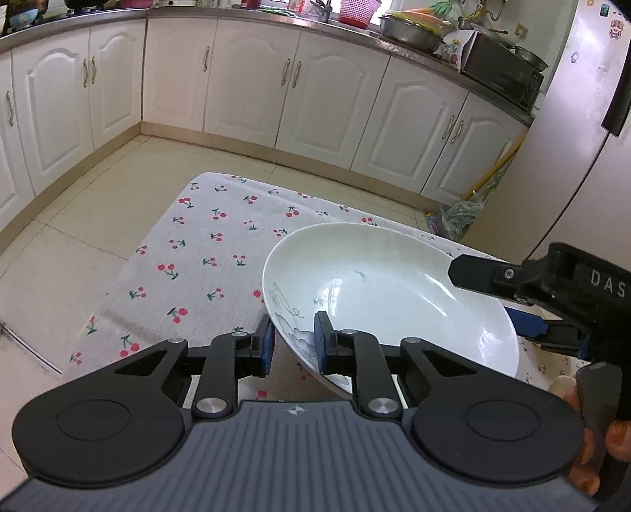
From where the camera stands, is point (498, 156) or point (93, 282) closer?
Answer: point (93, 282)
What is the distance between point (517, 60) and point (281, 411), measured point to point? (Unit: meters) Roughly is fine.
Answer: 1.68 m
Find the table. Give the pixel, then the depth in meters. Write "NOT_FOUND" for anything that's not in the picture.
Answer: (221, 236), 0.25 m
